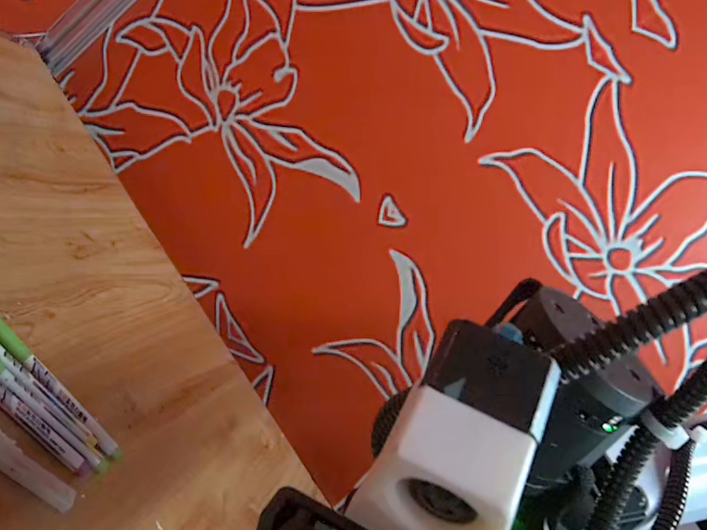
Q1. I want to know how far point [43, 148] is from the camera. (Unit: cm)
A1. 66.5 centimeters

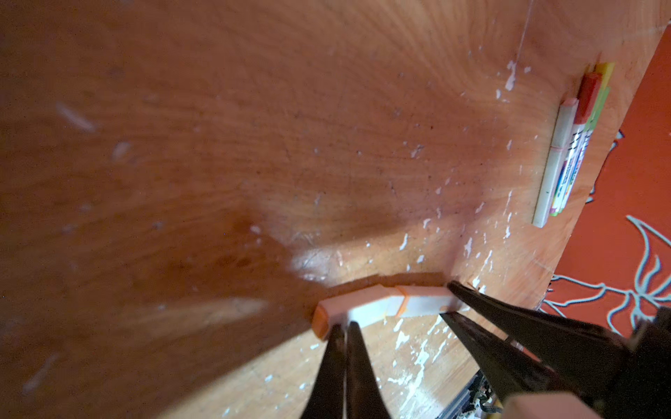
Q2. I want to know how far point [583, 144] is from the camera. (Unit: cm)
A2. 25.7 centimeters

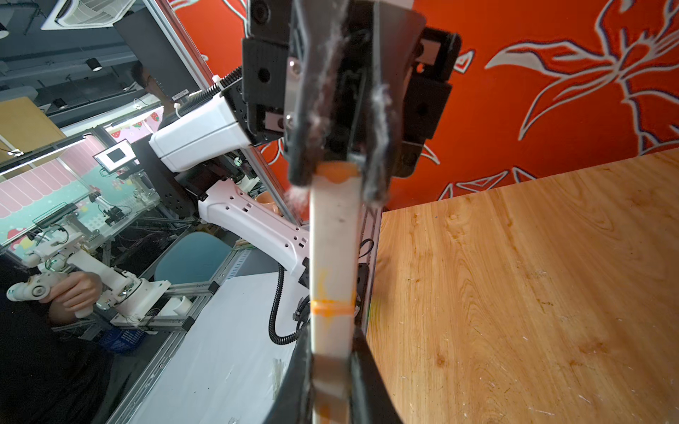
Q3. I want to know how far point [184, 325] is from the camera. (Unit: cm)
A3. 63.7 centimeters

